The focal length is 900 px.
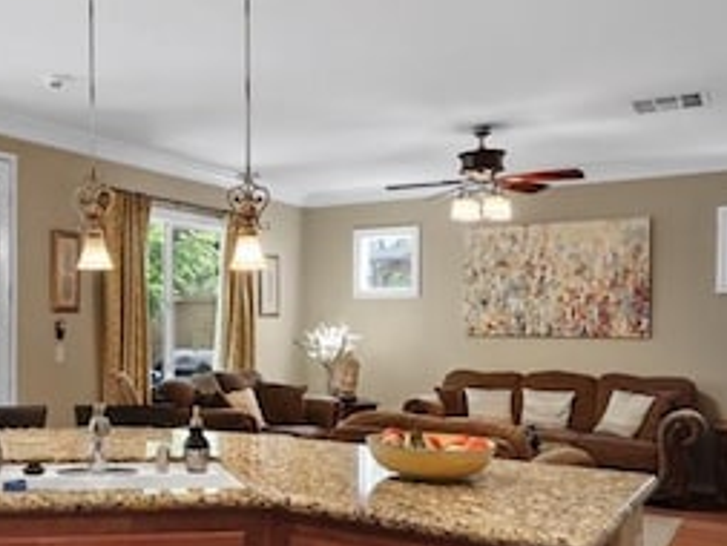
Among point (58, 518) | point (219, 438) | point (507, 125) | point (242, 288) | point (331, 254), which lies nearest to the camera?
point (58, 518)

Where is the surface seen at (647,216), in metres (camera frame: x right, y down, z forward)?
(2.23, -0.44, 8.26)

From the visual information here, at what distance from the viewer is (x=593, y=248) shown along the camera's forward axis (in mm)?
8390

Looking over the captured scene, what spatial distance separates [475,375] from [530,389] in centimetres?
48

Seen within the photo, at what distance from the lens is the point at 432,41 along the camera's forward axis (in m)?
4.52

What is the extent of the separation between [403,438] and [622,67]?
125 inches

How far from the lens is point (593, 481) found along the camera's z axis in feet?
9.06

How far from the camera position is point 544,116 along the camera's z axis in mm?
6241

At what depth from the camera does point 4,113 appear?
17.3ft

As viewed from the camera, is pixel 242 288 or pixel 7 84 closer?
pixel 7 84

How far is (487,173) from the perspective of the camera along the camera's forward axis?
6.35 meters

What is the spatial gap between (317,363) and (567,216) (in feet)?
8.90

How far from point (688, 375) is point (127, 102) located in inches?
204

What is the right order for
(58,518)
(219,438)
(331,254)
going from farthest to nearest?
(331,254) → (219,438) → (58,518)

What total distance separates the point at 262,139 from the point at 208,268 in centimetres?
175

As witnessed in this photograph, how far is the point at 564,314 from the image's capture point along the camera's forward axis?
846cm

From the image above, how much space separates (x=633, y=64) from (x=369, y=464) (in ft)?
10.3

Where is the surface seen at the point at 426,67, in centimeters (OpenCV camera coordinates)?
(28, -107, 496)

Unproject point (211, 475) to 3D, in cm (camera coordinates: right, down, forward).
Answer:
(-43, 58, 250)

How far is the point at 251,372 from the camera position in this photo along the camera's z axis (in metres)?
7.77

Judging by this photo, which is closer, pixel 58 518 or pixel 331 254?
pixel 58 518

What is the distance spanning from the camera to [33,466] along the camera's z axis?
7.91 feet
